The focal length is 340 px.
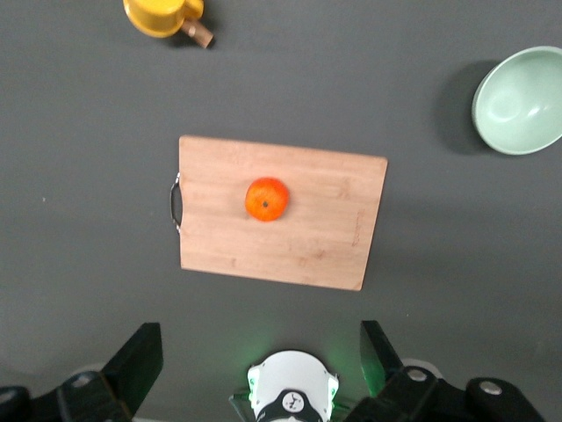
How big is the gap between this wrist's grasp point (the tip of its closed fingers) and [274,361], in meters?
0.556

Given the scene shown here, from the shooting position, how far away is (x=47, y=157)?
57.9 cm

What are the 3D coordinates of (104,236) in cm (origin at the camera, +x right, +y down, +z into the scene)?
(-33.0, 3.9, 62.2)

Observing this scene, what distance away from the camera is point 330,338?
661mm

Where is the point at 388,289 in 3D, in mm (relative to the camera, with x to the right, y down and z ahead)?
(190, 136, 616)

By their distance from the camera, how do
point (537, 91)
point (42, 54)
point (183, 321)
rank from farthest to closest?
point (183, 321), point (42, 54), point (537, 91)

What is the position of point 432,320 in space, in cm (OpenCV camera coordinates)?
(27.8, 19.7, 63.2)

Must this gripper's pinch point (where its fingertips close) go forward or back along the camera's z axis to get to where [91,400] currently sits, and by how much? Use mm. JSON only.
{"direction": "back", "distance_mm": 70}

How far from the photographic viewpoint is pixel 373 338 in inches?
5.14

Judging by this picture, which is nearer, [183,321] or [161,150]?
[161,150]

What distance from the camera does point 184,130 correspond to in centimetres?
54.8

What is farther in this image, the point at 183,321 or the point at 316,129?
the point at 183,321

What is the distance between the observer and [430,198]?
554 mm

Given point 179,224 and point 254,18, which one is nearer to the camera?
point 254,18

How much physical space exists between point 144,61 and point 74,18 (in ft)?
0.379

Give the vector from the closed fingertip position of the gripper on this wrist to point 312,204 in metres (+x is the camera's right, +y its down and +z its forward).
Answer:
(0.057, -0.079, 0.397)

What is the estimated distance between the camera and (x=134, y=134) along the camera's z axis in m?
0.555

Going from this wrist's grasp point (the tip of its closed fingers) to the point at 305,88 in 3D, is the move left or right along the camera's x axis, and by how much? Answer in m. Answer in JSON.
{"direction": "right", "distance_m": 0.043}

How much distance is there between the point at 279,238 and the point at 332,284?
5.03 inches

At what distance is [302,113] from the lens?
1.726ft

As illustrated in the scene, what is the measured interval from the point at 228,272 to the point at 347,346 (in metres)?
0.276

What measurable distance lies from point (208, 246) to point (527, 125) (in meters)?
0.536

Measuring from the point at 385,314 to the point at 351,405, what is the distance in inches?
9.38

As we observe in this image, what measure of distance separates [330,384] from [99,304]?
48.9cm

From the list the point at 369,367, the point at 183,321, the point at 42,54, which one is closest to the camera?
the point at 369,367

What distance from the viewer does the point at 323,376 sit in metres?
0.670

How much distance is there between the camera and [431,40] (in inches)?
18.86
